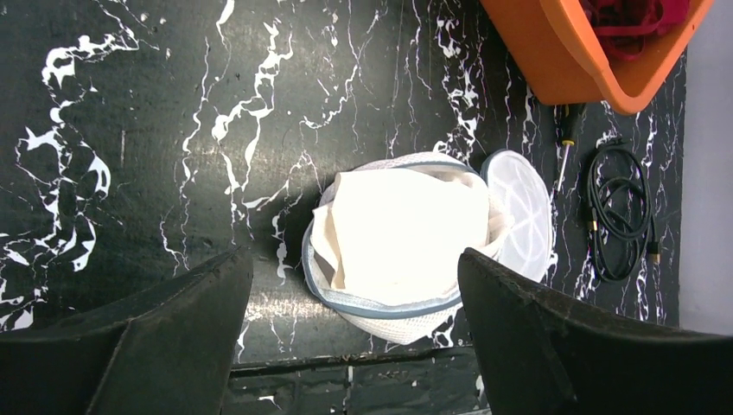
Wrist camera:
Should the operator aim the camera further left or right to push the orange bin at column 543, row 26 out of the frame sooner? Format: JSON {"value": "left"}
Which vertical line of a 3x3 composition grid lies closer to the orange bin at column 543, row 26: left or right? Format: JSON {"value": "right"}
